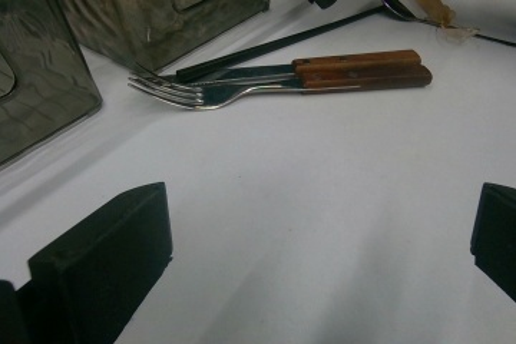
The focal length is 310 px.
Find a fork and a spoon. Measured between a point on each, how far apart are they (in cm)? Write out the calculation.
Fork: at (192, 96), depth ≈ 19.6 cm
Spoon: at (407, 17), depth ≈ 30.4 cm
Offset in the image plane ≈ 20.5 cm
Depth offset = 30.4 - 19.6 = 10.8 cm
Straight-line distance = √(offset in the image plane² + depth offset²) = √(20.5² + 10.8²) = 23.2 cm
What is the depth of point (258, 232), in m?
0.147
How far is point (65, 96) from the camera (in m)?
0.165
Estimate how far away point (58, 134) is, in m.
0.171
